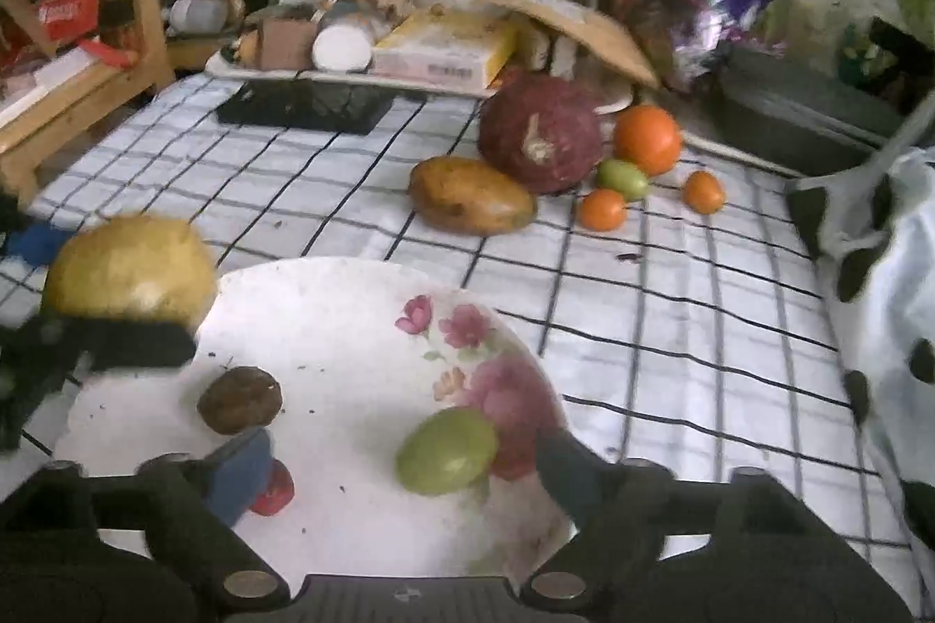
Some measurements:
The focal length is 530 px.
The small green oval fruit at (453,445) measures 0.04 m across.
The small green oval fruit at (453,445) sits 0.18 m from the camera.
The length of the brown oval fruit at (457,193) is about 0.07 m.
